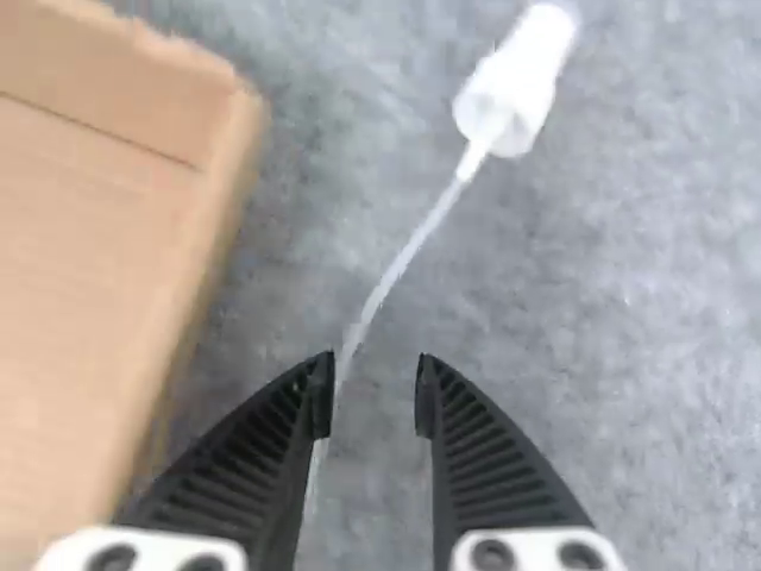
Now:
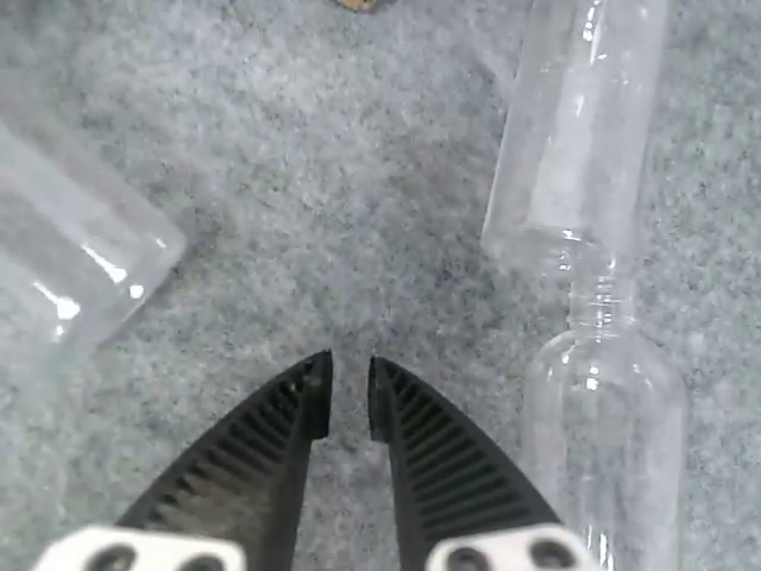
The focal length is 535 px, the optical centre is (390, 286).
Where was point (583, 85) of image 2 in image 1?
out of view
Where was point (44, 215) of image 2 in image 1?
out of view
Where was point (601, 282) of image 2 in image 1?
out of view
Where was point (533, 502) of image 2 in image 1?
on the gripper
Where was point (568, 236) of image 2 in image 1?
out of view
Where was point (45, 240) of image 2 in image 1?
out of view
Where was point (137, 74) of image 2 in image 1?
out of view
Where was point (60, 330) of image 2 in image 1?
out of view
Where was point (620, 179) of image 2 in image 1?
out of view
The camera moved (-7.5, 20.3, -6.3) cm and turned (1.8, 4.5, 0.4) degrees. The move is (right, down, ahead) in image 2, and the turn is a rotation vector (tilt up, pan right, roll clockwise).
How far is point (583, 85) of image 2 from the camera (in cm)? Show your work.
Same point in image 1: out of view, so can't triangulate
Depth ≈ 18.7 cm
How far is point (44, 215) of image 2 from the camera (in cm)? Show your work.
Same point in image 1: out of view, so can't triangulate
Depth ≈ 13.1 cm
